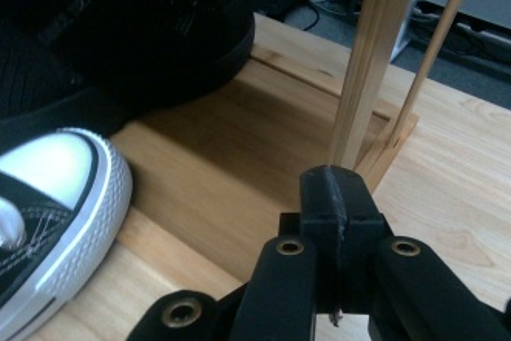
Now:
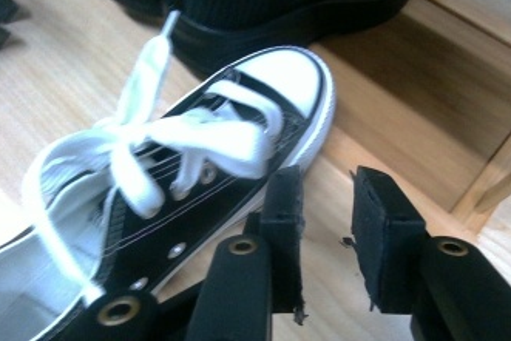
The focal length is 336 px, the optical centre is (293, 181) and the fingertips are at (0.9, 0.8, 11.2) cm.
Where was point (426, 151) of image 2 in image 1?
[248, 222]
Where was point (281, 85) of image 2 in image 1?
[35, 177]
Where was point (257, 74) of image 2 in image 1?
[8, 168]
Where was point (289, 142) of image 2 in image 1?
[43, 244]
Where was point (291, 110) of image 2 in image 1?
[44, 204]
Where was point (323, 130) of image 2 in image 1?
[102, 221]
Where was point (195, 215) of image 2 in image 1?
out of view
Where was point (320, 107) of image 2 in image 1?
[93, 195]
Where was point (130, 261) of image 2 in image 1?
out of view
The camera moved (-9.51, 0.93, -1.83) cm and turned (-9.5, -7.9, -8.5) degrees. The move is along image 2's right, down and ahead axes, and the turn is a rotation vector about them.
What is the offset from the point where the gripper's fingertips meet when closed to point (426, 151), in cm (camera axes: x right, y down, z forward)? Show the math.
Same point in image 1: (248, 222)
Lens distortion: small
With the camera's turn undone = (248, 222) rotated by (9.5, 7.9, 8.5) degrees = (293, 162)
Disparity in x = 293 - 426 = -133 px
Pixels from centre = 293 - 293 = 0 px
Depth = (focal length * move right - pixels from centre * move ahead) / disparity = (336 * (-9.51) - 0 * (-1.83)) / (-133) = (-3195.36 - 0) / (-133) = -3195.36 / (-133) = 24.0 cm
Right of the camera = (x - centre x) * depth / focal length = (426 - 293) * 24.0 / 336 = 9.5 cm
Down from the camera = (y - centre y) * depth / focal length = (151 - 181) * 24.0 / 336 = -2.1 cm
Offset = (right, down, depth) - fingertips = (9.5, -2.1, 24.0) - (0.9, 0.8, 11.2) = (8.6, -2.9, 12.8) cm
Between the fingers? no
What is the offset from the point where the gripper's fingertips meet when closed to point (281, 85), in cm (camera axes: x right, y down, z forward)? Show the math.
Same point in image 1: (35, 177)
Lens distortion: small
With the camera's turn undone = (35, 177) rotated by (9.5, 7.9, 8.5) degrees = (104, 91)
Disparity in x = 104 - 281 = -177 px
Pixels from centre = 104 - 293 = -189 px
Depth = (focal length * move right - pixels from centre * move ahead) / disparity = (336 * (-9.51) - (-189) * (-1.83)) / (-177) = (-3195.36 - 345.87) / (-177) = -3541.23 / (-177) = 20.0 cm
Right of the camera = (x - centre x) * depth / focal length = (281 - 293) * 20.0 / 336 = -0.7 cm
Down from the camera = (y - centre y) * depth / focal length = (85 - 181) * 20.0 / 336 = -5.7 cm
Offset = (right, down, depth) - fingertips = (-0.7, -5.7, 20.0) - (0.9, 0.8, 11.2) = (-1.6, -6.5, 8.8) cm
Between the fingers? no
